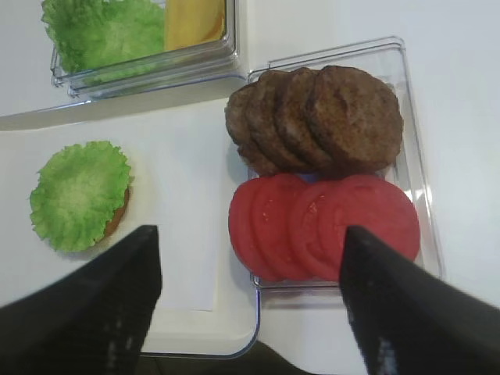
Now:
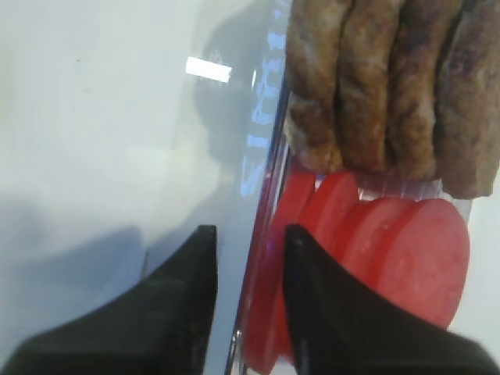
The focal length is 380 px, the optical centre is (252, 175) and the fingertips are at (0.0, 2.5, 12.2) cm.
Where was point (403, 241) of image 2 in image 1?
[333, 201]
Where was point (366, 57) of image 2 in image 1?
[253, 120]
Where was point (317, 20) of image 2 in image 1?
[231, 115]
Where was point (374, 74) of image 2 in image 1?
[258, 124]
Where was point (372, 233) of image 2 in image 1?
[313, 201]
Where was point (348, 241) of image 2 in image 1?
[293, 206]
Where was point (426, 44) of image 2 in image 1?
[282, 104]
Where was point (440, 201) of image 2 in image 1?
[358, 176]
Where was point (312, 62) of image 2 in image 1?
[234, 130]
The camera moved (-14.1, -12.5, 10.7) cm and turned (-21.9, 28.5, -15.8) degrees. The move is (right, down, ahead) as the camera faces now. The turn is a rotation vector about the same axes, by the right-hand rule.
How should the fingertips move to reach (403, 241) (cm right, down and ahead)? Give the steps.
Same point in image 1: (333, 201)
Lens distortion: small
Corrected for the turn = (333, 201) rotated by (21.9, -28.5, 15.8) degrees = (150, 44)
Shift in x = 150 - 403 = -253 px
Pixels from centre = 150 - 252 = -102 px
Depth = (focal length · move right - pixels from centre · move ahead) / shift = (380 · (-14.1) - (-102) · 10.7) / (-253) = (-5358 - (-1091.4)) / (-253) = -4266.6 / (-253) = 16.9 cm
Right of the camera = (x - centre x) · depth / focal length = (403 - 252) · 16.9 / 380 = 6.7 cm
Down from the camera = (y - centre y) · depth / focal length = (241 - 175) · 16.9 / 380 = 2.9 cm
Offset = (right, down, depth) - fingertips = (6.7, 2.9, 16.9) - (0.0, 2.5, 12.2) = (6.7, 0.4, 4.7) cm
Between the fingers? no
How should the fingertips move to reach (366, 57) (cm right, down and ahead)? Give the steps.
Same point in image 1: (253, 120)
Lens distortion: small
Corrected for the turn = (253, 120) rotated by (21.9, -28.5, 15.8) degrees = (76, -95)
Shift in x = 76 - 366 = -290 px
Pixels from centre = 76 - 252 = -176 px
Depth = (focal length · move right - pixels from centre · move ahead) / shift = (380 · (-14.1) - (-176) · 10.7) / (-290) = (-5358 - (-1883.2)) / (-290) = -3474.8 / (-290) = 12.0 cm
Right of the camera = (x - centre x) · depth / focal length = (366 - 252) · 12.0 / 380 = 3.6 cm
Down from the camera = (y - centre y) · depth / focal length = (57 - 175) · 12.0 / 380 = -3.7 cm
Offset = (right, down, depth) - fingertips = (3.6, -3.7, 12.0) - (0.0, 2.5, 12.2) = (3.6, -6.2, -0.2) cm
Between the fingers? no
